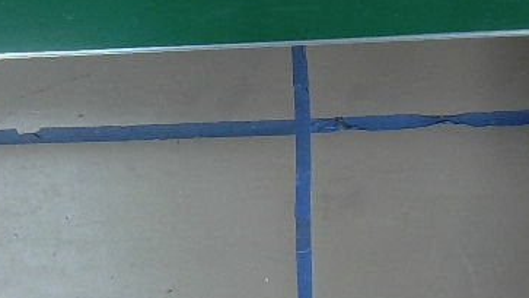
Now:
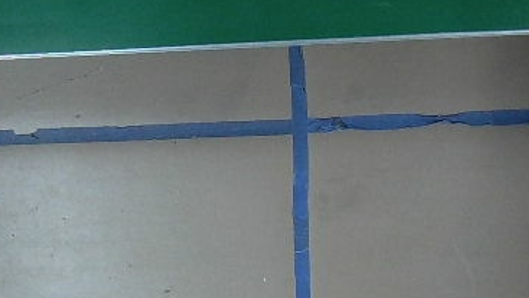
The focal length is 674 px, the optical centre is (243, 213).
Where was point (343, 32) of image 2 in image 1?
[346, 33]
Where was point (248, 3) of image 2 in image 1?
[252, 3]
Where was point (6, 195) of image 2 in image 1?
[9, 194]
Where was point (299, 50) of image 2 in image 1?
[302, 50]
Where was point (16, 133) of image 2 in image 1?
[19, 133]
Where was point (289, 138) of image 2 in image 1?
[292, 138]
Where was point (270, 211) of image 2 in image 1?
[272, 211]
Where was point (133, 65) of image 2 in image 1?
[136, 64]
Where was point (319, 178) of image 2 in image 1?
[322, 179]
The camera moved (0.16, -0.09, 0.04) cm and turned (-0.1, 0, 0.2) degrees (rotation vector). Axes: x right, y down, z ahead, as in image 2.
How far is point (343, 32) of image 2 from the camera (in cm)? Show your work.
In image 1: (346, 33)
Lens distortion: small
Without the rotation = (346, 33) rotated by (0.1, 0, -0.2) degrees = (345, 31)
Disparity in x = 345 − 343 = 2 px, too small to triangulate
Estimated depth ≈ 36.6 cm
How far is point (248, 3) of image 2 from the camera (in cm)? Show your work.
In image 1: (252, 3)
Lens distortion: small
Without the rotation = (252, 3) rotated by (0.1, 0, -0.2) degrees = (251, 2)
Disparity in x = 251 − 248 = 3 px, too small to triangulate
Estimated depth ≈ 36.7 cm
